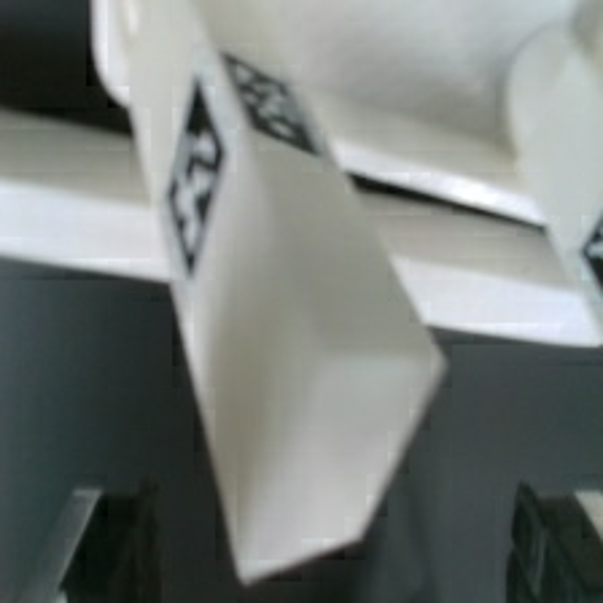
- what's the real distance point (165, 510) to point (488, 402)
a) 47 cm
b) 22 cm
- b)
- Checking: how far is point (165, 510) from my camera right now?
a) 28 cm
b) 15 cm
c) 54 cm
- a)
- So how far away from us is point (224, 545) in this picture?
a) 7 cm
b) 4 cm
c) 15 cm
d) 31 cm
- d)
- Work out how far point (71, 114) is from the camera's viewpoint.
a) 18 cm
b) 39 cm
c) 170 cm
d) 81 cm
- a)
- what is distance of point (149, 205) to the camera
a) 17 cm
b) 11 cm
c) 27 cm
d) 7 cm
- a)
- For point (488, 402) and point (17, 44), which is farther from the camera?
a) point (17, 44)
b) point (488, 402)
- b)
